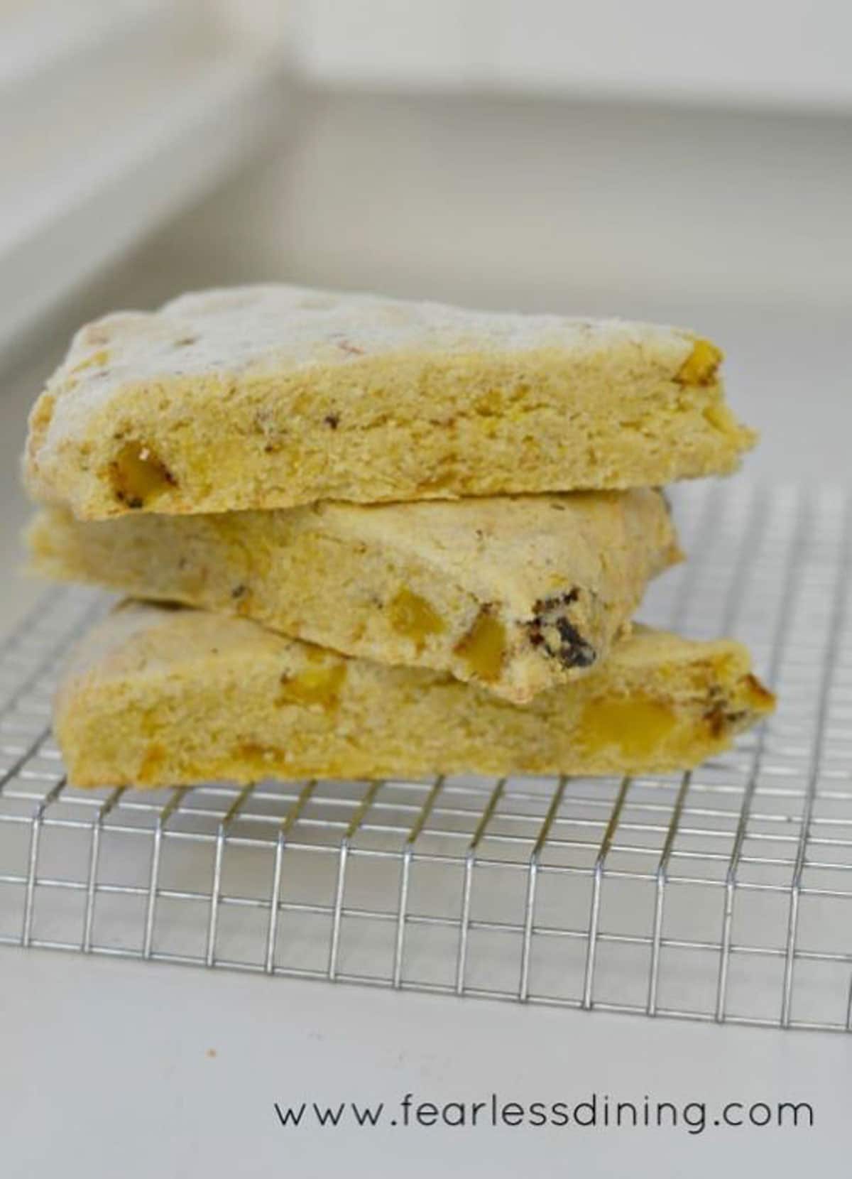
Estimate how far from the lens the dried fruit piece near [626, 725] is. [cm] A rough figure will do.
47 centimetres
distance from the bottom scone near [373, 709] to the dried fruit piece near [626, 725]? [cm] A rough figure will do.
4 centimetres
Checking: how far is the top scone near [367, 403] from my camera right now? [cm] A rough figure will do.
46 centimetres
How far do you reckon the top scone near [367, 403] is from the stacked scone near [380, 539]? [cm] A rough figure will do.
2 centimetres
Give the depth of the bottom scone near [373, 709] relative to the camera. [cm] A rough figure will do.
47 centimetres
depth from camera for the stacked scone near [380, 539]
[cm] A rough figure will do.
46 centimetres
is the camera less than 90 centimetres away from point [619, 508]
True or false?
true
Estimate the distance between the camera and point [493, 762]. [cm] A rough figure will do.
48 centimetres
